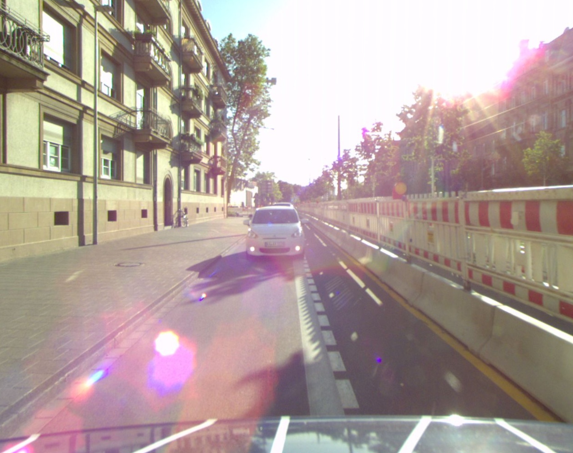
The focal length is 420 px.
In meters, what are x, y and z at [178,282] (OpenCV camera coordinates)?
(-2.27, 1.14, 8.78)

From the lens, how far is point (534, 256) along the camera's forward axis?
10.8ft

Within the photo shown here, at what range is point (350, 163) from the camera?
33.8 m

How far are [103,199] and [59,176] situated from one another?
310 cm

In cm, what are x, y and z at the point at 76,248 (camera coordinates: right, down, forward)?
(-680, 70, 1355)

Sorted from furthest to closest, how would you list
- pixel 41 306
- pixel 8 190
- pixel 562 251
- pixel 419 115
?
pixel 419 115
pixel 8 190
pixel 41 306
pixel 562 251

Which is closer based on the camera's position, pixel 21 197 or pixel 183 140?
pixel 21 197

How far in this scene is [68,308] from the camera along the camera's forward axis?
21.3ft

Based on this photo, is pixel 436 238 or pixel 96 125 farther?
pixel 96 125

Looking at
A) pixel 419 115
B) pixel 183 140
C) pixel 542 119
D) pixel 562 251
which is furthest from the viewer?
pixel 542 119

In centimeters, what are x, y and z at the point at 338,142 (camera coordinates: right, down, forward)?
(480, -778, 3835)

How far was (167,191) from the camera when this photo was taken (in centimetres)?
2417

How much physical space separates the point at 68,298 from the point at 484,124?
74.1 metres

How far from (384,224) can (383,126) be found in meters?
16.3

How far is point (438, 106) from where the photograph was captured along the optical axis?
12.9 metres

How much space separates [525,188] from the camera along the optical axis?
43449 mm

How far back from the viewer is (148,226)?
20235mm

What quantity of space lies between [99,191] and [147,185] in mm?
5618

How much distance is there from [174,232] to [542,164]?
68.5 ft

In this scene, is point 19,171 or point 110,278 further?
point 19,171

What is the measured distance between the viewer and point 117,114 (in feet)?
54.5

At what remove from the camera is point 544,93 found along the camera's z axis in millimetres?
47089

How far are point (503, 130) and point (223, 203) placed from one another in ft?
132
